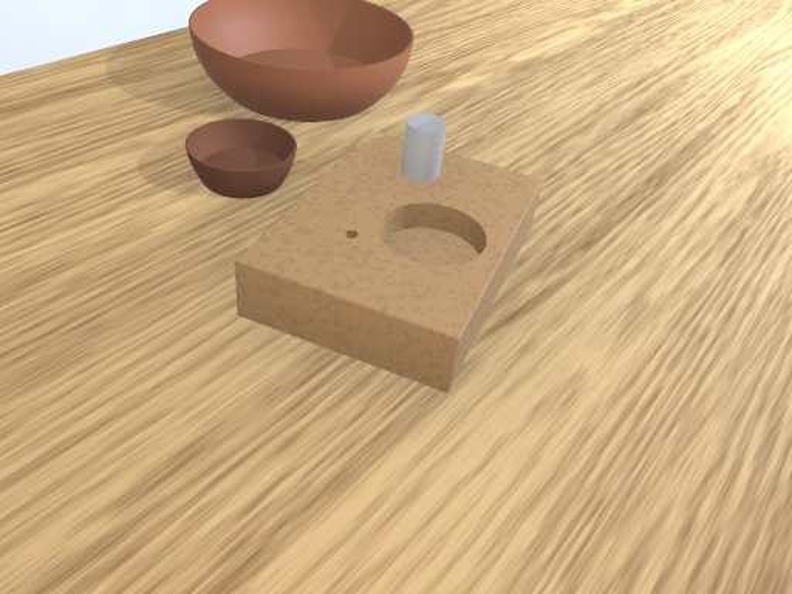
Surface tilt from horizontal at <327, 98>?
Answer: About 68°
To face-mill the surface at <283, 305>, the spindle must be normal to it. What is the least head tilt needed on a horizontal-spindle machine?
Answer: About 0°
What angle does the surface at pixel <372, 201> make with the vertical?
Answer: About 90°
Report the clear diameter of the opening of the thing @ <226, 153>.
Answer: About 0.048 m
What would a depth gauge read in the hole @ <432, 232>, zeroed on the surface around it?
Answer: About 0.012 m
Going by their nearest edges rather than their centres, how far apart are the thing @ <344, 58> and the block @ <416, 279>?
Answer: About 0.043 m
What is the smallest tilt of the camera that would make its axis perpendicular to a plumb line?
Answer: About 39°
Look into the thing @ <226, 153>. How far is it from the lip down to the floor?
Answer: About 0.013 m
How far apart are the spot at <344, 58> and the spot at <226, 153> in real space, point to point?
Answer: About 0.142 m
